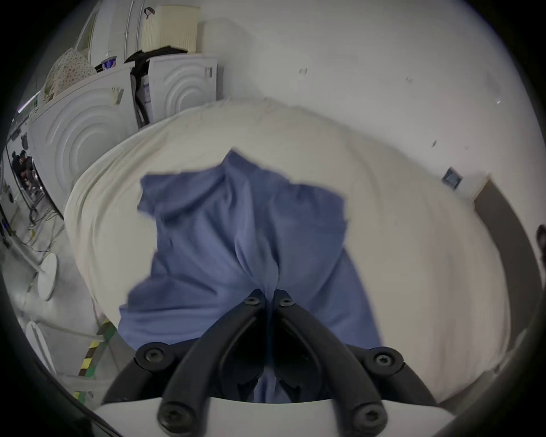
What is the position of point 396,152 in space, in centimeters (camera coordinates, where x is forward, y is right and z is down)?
(70.7, 71.1, -38.6)

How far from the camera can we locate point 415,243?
253mm

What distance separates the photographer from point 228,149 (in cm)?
35.7

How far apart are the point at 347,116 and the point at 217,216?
105.9 cm

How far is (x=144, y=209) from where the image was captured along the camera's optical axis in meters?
0.209

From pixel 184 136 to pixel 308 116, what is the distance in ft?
2.024

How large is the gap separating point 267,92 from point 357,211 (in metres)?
1.108

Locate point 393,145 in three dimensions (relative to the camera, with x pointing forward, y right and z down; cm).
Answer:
(80.6, 79.3, -48.7)

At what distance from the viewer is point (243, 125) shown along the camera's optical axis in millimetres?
480

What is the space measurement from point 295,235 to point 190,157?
292mm

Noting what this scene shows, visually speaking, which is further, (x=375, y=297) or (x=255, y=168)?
(x=255, y=168)

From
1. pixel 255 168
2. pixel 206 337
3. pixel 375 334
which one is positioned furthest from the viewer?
pixel 255 168

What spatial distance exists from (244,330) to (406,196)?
1.667 ft

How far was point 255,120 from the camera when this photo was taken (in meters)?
0.528

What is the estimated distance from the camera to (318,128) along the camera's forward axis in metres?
0.585

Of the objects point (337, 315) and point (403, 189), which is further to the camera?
point (403, 189)

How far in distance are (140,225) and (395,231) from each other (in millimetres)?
454

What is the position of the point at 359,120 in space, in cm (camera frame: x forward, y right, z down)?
(81.5, 54.6, -62.9)

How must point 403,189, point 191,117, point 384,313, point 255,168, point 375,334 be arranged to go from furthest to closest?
1. point 191,117
2. point 403,189
3. point 255,168
4. point 384,313
5. point 375,334

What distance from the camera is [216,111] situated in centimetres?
58.6

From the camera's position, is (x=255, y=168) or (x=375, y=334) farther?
(x=255, y=168)

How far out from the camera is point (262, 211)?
0.733ft

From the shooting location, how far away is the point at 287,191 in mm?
258
